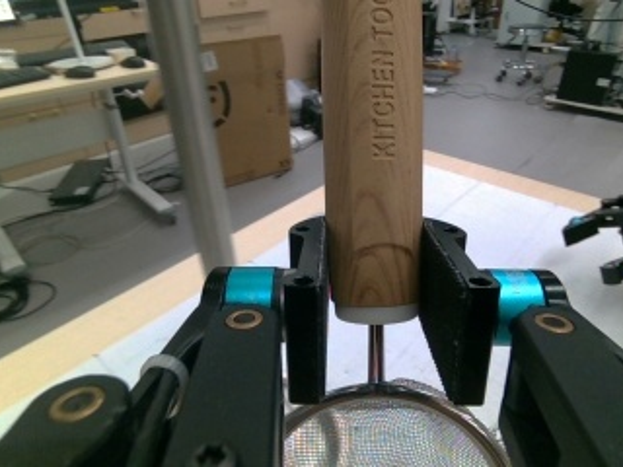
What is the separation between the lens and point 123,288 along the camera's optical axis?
5.023ft

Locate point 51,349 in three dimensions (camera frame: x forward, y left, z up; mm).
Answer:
(455, 272, -122)

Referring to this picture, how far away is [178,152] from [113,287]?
59.79 inches

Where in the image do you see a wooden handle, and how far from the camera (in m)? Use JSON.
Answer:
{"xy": [372, 146], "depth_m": 0.081}

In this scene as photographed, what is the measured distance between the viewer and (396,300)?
9.0cm

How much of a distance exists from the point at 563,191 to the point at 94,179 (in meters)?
2.127

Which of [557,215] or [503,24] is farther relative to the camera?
[503,24]

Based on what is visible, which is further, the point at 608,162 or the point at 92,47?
the point at 608,162

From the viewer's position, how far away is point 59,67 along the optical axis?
149.0cm

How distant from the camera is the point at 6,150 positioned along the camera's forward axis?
169.7 centimetres

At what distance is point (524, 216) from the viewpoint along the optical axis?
2.017 feet

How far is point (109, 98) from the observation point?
185.9 cm

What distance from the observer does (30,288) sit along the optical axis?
1.554m

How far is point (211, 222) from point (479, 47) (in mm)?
5753

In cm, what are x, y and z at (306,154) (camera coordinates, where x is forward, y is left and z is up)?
(253.8, 2.7, 47.2)

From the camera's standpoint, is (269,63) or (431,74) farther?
(431,74)

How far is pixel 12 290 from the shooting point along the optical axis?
151.7 cm
